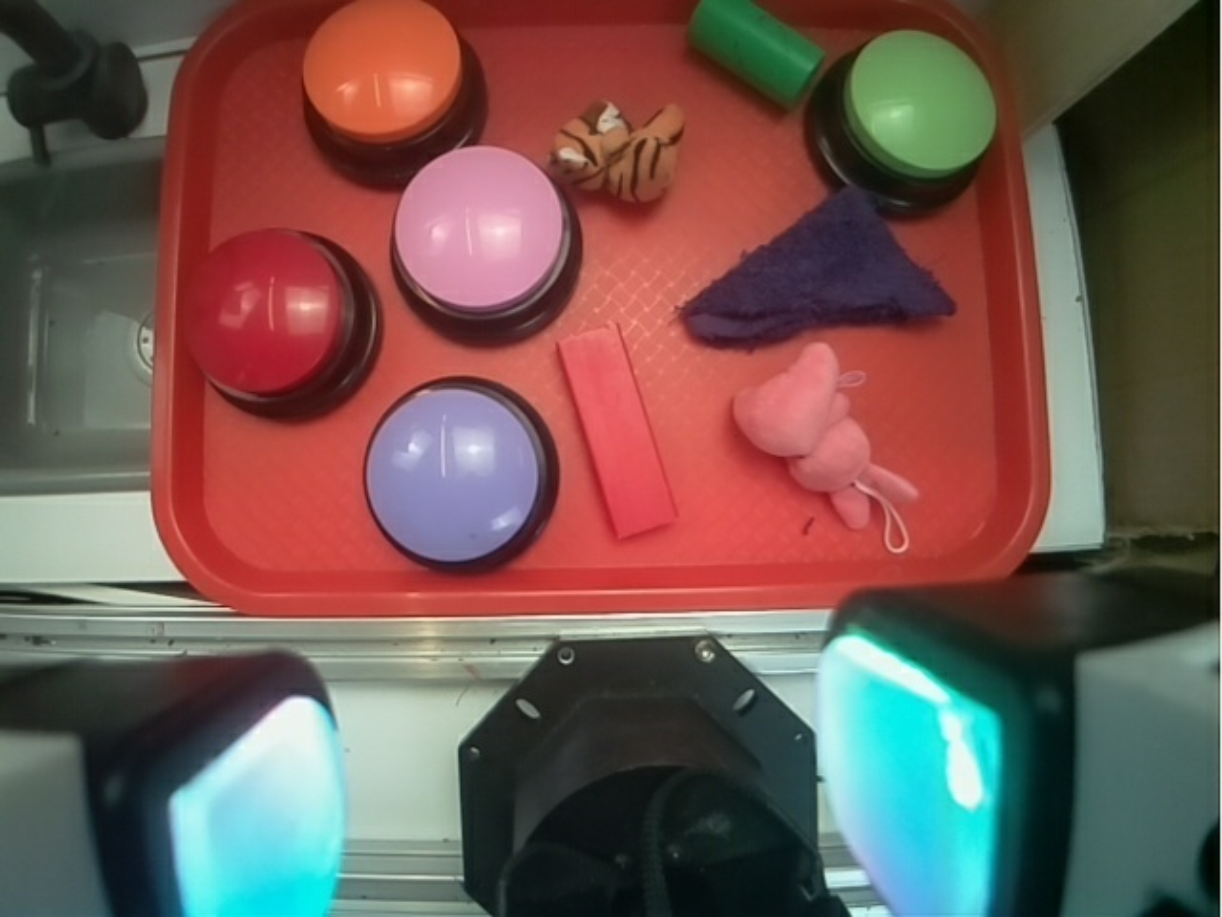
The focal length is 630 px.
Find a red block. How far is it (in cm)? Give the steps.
Location: (619, 430)
Edge pixels: (586, 333), (648, 532)
Apparent size = √((648 − 586)² + (532 − 333)²) = 208 px
Real size ≈ 9.2 cm
Depth = focal length × real size ÷ apparent size = 630 × 9.2 ÷ 208 = 27.9 cm
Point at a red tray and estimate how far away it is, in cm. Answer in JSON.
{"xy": [201, 556], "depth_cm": 28.0}
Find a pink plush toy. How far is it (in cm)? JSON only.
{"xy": [806, 430], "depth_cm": 24.8}
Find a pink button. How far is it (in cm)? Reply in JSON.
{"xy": [485, 234], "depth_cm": 25.8}
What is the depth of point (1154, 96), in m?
0.258
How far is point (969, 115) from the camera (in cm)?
26.4
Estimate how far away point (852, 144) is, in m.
0.274
